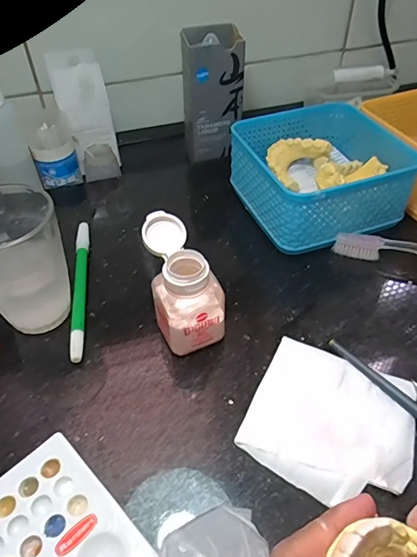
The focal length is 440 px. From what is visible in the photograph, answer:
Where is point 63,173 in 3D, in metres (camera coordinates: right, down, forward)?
(-0.148, -0.107, 0.444)

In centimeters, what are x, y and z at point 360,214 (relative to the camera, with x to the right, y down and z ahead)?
(12.8, -5.4, 36.7)

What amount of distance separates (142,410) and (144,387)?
16 millimetres

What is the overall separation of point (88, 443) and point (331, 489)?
143 mm

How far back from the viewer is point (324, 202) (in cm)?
34.2

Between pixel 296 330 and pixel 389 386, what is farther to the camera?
pixel 296 330

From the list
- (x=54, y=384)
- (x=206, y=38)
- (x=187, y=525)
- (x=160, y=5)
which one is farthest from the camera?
(x=160, y=5)

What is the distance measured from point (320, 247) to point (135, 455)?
225 millimetres

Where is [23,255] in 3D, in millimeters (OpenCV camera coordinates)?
(-126, -16, 297)

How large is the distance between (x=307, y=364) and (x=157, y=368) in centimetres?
10.3

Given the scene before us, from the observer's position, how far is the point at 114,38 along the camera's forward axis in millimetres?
727

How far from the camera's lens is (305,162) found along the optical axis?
1.479ft

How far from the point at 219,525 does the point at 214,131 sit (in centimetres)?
37.0

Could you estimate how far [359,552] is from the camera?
0.150 m

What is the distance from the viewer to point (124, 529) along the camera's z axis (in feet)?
0.732

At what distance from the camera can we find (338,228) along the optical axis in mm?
368

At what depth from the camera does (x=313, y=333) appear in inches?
12.50

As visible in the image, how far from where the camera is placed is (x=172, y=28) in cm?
71.0

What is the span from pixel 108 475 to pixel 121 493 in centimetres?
1.3

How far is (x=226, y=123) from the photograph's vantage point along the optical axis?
1.509ft

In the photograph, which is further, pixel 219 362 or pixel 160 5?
pixel 160 5

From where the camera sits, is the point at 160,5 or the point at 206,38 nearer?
the point at 206,38

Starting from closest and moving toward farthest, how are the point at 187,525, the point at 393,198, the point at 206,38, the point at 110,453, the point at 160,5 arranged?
1. the point at 187,525
2. the point at 110,453
3. the point at 393,198
4. the point at 206,38
5. the point at 160,5
